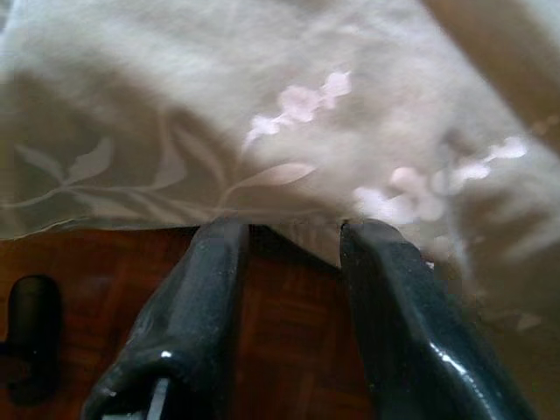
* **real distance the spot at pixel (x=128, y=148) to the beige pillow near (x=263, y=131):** 6.6 centimeters
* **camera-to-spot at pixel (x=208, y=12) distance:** 14.2 centimeters
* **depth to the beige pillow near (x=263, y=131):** 14.2 centimeters
